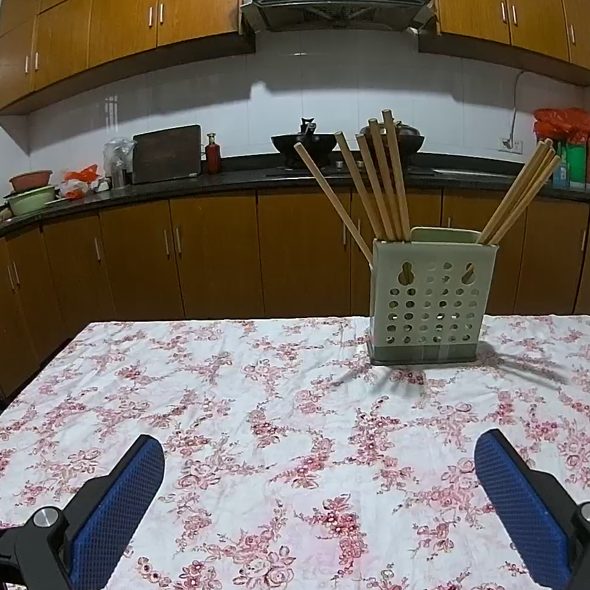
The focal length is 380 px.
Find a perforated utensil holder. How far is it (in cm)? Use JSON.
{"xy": [430, 286], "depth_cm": 37.4}
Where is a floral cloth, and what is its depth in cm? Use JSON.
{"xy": [319, 556], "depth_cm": 20.9}
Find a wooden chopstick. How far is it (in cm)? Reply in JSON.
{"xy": [369, 209], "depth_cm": 33.3}
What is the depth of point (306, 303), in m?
1.621
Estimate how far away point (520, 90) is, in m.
1.631
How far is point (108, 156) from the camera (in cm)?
171.6
